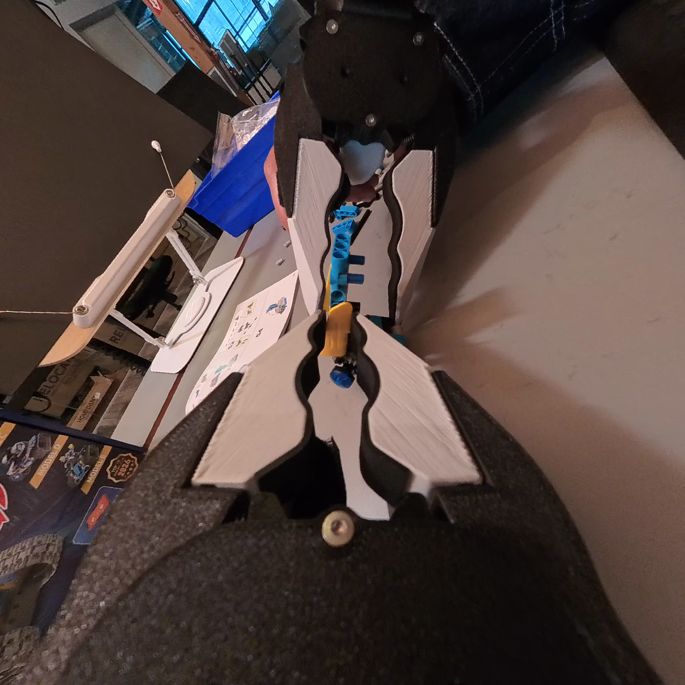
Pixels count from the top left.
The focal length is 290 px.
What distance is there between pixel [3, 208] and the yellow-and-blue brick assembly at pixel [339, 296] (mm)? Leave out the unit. 429
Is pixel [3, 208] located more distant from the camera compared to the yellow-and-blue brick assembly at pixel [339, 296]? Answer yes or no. Yes.
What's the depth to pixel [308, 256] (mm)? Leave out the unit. 165
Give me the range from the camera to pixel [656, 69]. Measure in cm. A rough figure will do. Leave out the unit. 16
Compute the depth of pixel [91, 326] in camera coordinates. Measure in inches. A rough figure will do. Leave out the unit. 13
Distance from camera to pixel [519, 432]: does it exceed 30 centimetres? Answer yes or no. No.
